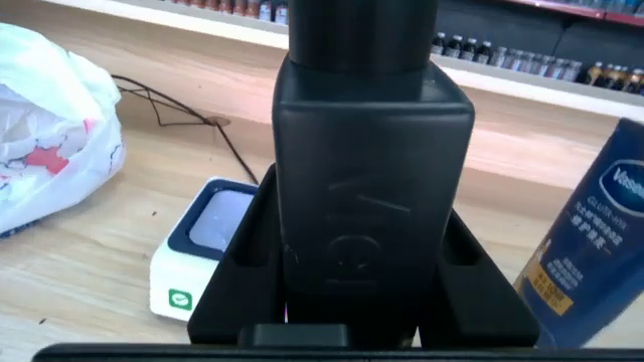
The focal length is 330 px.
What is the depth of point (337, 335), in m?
0.062
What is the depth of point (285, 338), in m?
0.060
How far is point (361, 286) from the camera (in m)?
0.077
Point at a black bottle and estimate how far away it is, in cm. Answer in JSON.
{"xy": [374, 112], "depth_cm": 5.5}
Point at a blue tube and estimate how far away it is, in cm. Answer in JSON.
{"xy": [580, 281], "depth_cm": 21.5}
